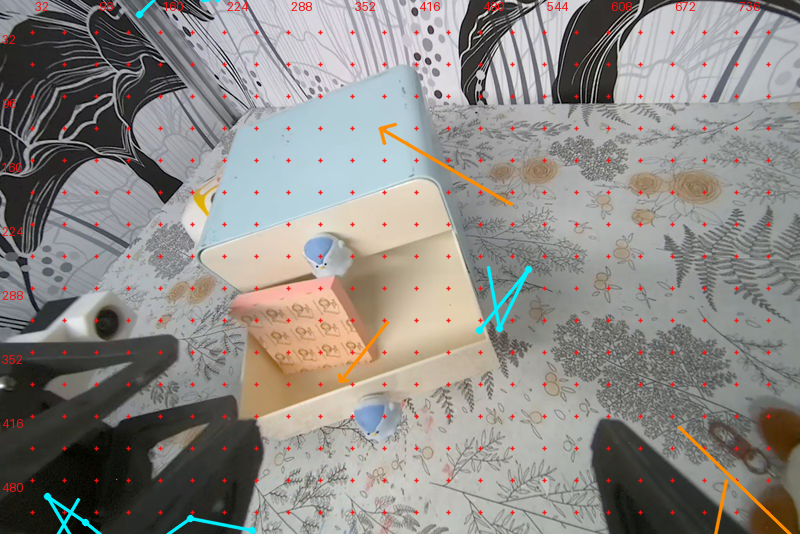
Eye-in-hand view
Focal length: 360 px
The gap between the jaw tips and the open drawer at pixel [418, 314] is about 18.4 centimeters.
